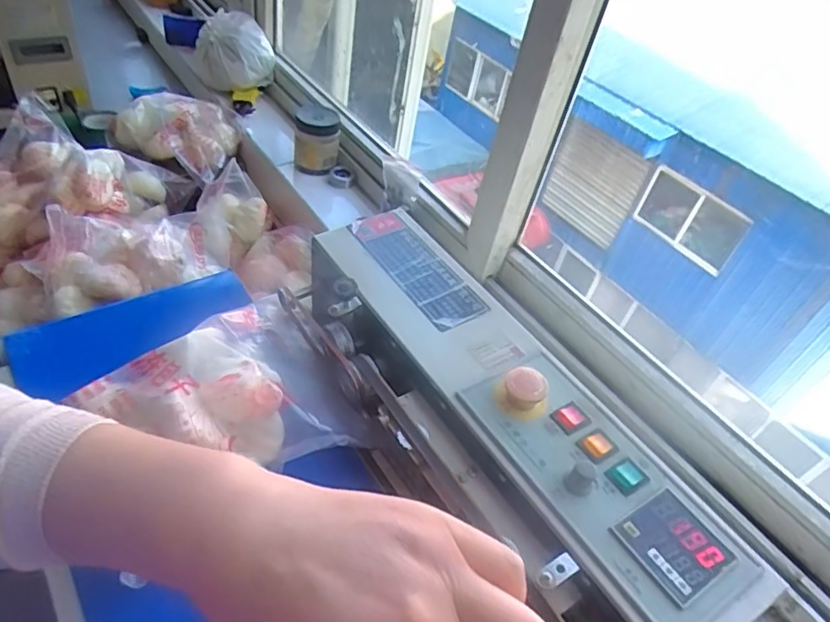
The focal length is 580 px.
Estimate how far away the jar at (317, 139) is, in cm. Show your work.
Edge pixels: (317, 104), (317, 175)
Actual size ≈ 13.2 cm
Size in the image = 175 - 104 = 71 px
Depth = focal length · actual size / size in the image = 580 · 13.2 / 71 = 107.8 cm
